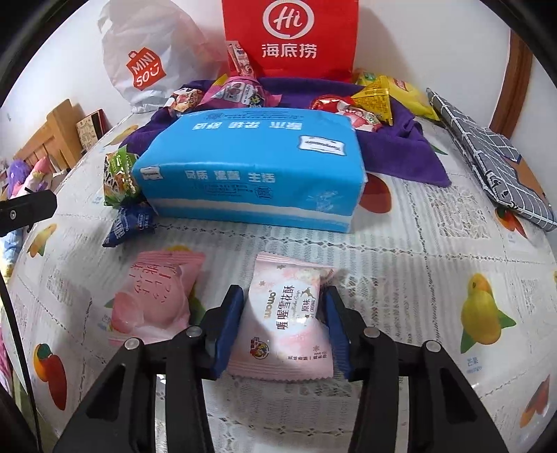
Pixel 411,291 appears at a camera distance of 12.2 cm.
In this image, the depth of pixel 342,325 is roughly 7.9 cm.
Of pixel 207,226 and pixel 292,397, the lower depth value goes to pixel 292,397.
Checking pixel 370,286 against pixel 414,205, the farther from the camera turns out to be pixel 414,205.
Pixel 326,101 lies at roughly 22.5 cm from the camera.
